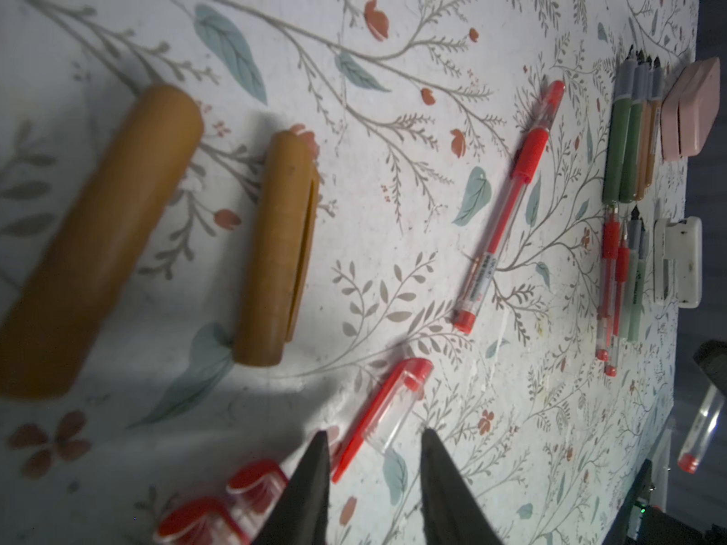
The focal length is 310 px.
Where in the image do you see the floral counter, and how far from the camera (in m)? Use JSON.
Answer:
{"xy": [409, 213], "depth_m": 0.121}

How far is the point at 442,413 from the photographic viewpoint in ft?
0.47

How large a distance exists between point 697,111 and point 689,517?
0.70 meters

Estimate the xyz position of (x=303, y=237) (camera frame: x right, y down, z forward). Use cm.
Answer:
(-1.7, -0.9, 9.0)

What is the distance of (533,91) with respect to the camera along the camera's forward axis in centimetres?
17.0

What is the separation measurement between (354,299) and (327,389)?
3.0 cm

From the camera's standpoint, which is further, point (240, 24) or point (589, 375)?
point (589, 375)

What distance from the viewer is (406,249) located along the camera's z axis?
0.12m

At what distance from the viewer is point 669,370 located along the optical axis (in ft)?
1.56

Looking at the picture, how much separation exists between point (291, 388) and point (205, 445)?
0.03 m

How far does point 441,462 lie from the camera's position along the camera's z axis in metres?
0.08

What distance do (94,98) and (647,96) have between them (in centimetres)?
39.4

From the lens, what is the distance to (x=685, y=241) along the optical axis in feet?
1.10

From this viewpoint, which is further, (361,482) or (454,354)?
(454,354)

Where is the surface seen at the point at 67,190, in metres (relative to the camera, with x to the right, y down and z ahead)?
(-0.060, -0.016, 0.064)

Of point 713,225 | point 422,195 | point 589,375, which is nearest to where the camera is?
point 422,195

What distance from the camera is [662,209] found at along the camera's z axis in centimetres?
37.7

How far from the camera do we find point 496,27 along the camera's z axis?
0.15m
